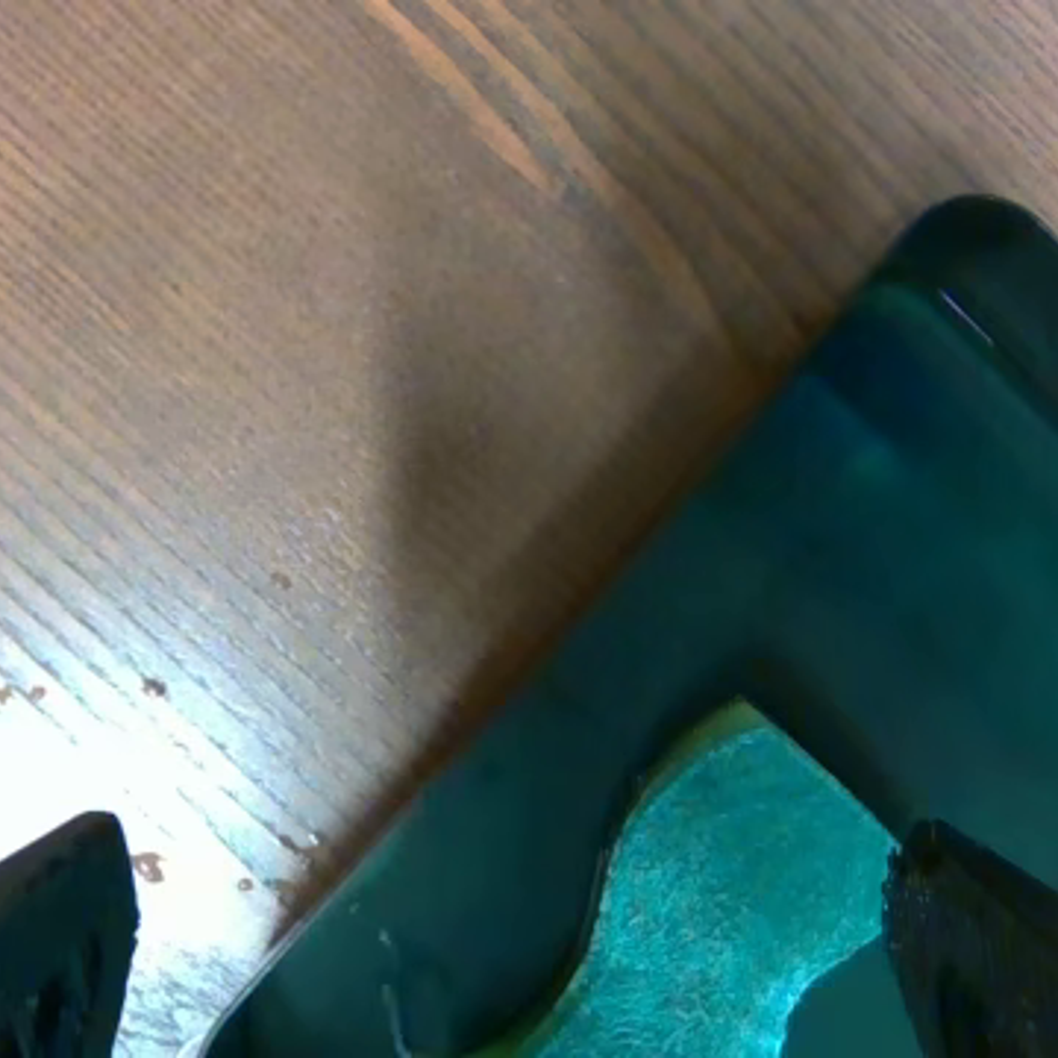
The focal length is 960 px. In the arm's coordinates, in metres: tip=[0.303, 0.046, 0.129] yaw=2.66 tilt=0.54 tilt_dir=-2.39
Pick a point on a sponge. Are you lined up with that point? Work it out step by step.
Sponge: pixel (712, 883)
Where the gripper would land: (397, 697)
Gap right in the picture ≈ 0.069 m
Gap up in the picture ≈ -0.039 m
Picture right, in the arm's axes = (cos(yaw), sin(yaw)) = (cos(2.66), sin(2.66)) = (-0.886, 0.463)
Picture up, in the arm's axes = (-sin(yaw), cos(yaw)) = (-0.463, -0.886)
Move = gap right · picture right + gap up · picture up = 0.069 · (-0.886, 0.463) + (-0.039) · (-0.463, -0.886) = (-0.043, 0.067) m
Goal = tip + move = (0.303, 0.046) + (-0.043, 0.067) = (0.260, 0.113) m
Distance to move = √((-0.043)² + 0.067²) = 0.080 m
Lined up (within 0.02 m)? 0.080 ≥ 0.02, so no
